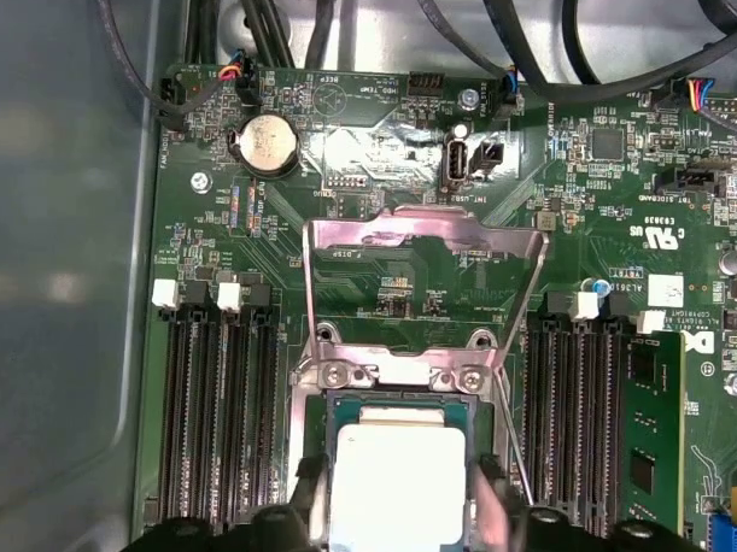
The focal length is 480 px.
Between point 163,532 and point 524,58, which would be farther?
point 524,58

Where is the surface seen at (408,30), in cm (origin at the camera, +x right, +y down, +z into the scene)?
(1.6, -9.8, 19.0)

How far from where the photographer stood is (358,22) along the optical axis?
19.0cm

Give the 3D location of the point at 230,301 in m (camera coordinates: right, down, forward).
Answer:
(-0.043, 0.008, 0.150)

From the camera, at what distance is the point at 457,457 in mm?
156

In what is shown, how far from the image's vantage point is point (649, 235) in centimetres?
17.2

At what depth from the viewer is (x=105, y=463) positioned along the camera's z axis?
0.15 meters

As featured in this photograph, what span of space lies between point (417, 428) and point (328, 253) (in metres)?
0.07

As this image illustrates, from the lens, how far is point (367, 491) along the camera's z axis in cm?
15.4

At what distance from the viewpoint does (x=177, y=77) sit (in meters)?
0.17

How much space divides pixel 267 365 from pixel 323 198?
6.2 cm

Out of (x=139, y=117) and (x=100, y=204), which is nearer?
(x=100, y=204)

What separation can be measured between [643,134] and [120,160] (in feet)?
0.60

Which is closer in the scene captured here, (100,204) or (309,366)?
(100,204)

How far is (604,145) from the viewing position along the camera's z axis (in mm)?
174

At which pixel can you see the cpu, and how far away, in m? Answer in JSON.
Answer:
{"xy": [396, 483], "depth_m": 0.155}

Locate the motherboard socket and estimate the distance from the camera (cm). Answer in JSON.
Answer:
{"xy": [398, 377], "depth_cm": 16.2}

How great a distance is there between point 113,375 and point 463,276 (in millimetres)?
121

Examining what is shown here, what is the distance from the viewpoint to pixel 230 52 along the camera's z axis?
191 mm
